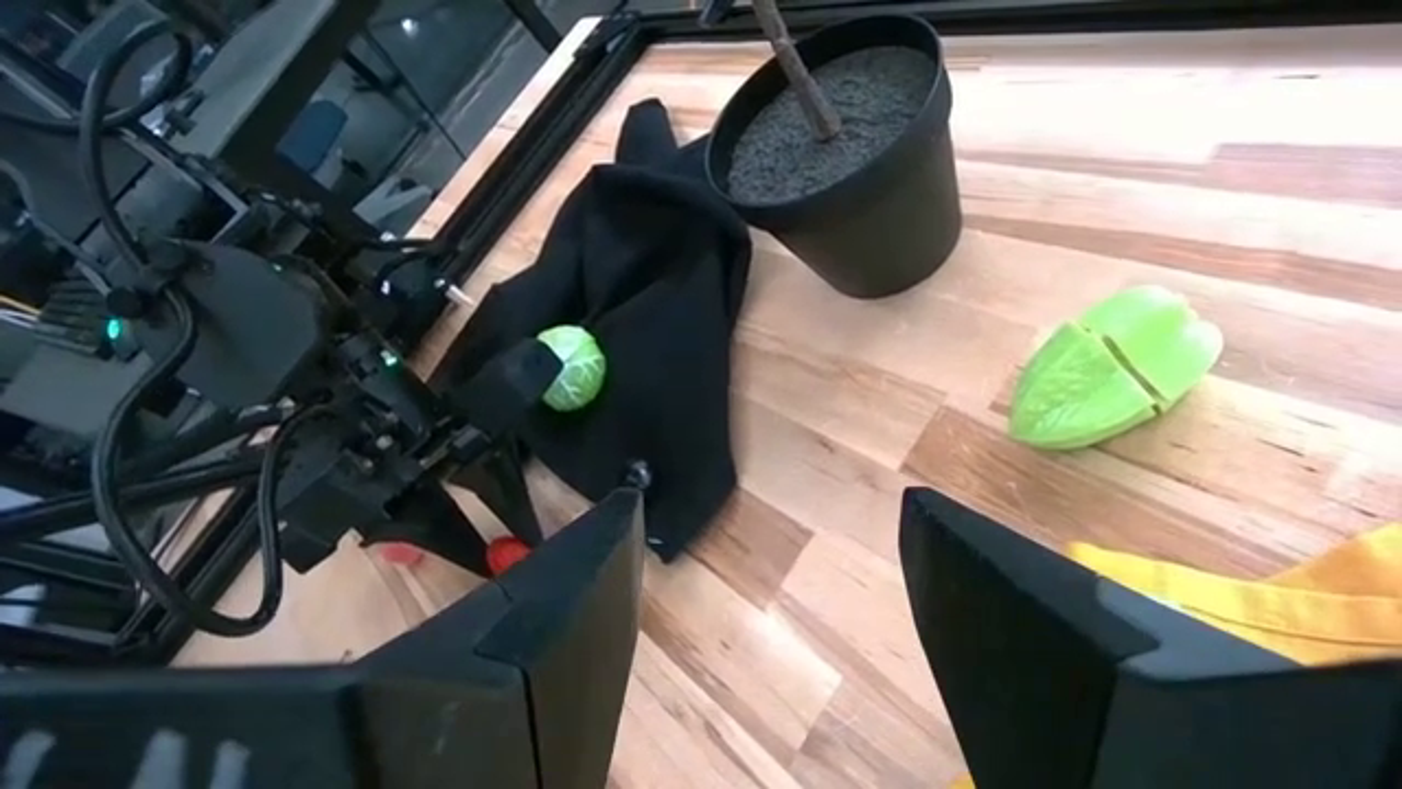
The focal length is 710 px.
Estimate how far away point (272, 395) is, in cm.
29.4
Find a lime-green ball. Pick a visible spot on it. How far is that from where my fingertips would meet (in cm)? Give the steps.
Where the fingertips would meet: at (783, 517), depth ≈ 10.9 cm
Lime-green ball: at (572, 393), depth ≈ 44.5 cm
Ahead = object depth - fingertip depth = 44.5 - 10.9 = 33.6 cm
Right of the fingertips ≈ -9.9 cm
Down from the fingertips ≈ -2.0 cm
Total distance = √(ahead² + right² + down²) = √(33.6² + (-9.9)² + (-2.0)²) = 35.1 cm
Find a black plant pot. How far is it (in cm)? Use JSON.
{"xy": [872, 226], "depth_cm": 32.5}
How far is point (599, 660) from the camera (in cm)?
7.9
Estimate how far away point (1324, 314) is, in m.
0.265
